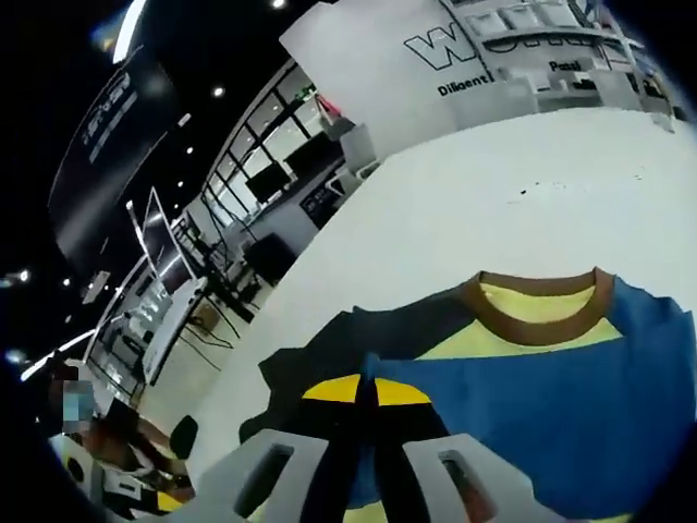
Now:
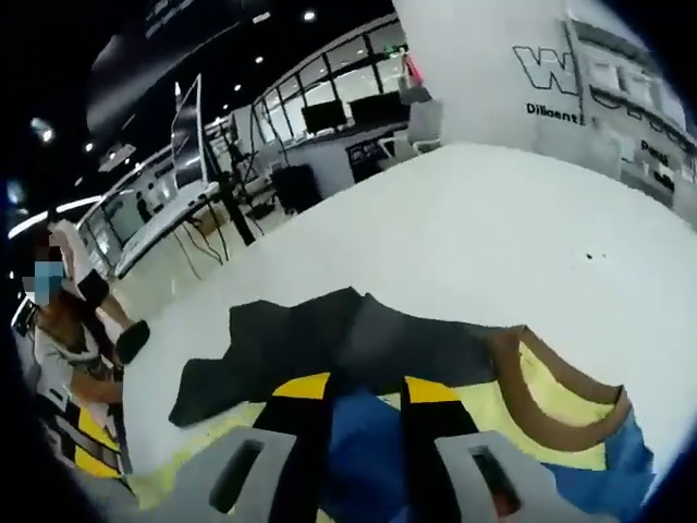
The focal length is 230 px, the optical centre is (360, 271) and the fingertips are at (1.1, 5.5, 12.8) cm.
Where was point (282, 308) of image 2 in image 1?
[300, 349]
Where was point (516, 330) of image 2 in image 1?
[475, 278]
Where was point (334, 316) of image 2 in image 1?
[340, 335]
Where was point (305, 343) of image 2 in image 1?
[325, 364]
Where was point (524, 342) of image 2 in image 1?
[485, 283]
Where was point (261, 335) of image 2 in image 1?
[293, 372]
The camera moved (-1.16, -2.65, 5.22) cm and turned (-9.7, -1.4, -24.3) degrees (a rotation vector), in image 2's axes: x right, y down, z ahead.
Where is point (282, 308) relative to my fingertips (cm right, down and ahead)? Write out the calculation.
In image 1: (300, 349)
Lens distortion: small
Without the rotation = (300, 349) rotated by (9.7, 1.4, 24.3) degrees = (290, 280)
Parallax in y = 280 - 308 = -28 px
Pixels from centre = 280 - 271 = 9 px
Depth = (focal length · move down - pixels from centre · move ahead) / parallax = (230 · (-2.65) - 9 · 5.22) / (-28) = (-609.5 - 46.98) / (-28) = -656.48 / (-28) = 23.4 cm
Right of the camera ≈ -8.4 cm
Down from the camera ≈ 4.0 cm
From the fingertips = (right, down, depth) - fingertips = (-8.4, 4.0, 23.4) - (1.1, 5.5, 12.8) = (-9.5, -1.5, 10.6) cm
Between the fingers? no
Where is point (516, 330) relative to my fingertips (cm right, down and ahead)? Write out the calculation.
In image 1: (475, 278)
Lens distortion: too large to triangulate
Depth by eye ≈ 14.6 cm
Right of the camera ≈ 12.2 cm
Down from the camera ≈ 4.6 cm
From the fingertips = (right, down, depth) - fingertips = (12.2, 4.6, 14.6) - (1.1, 5.5, 12.8) = (11.1, -0.9, 1.8) cm
Between the fingers? no
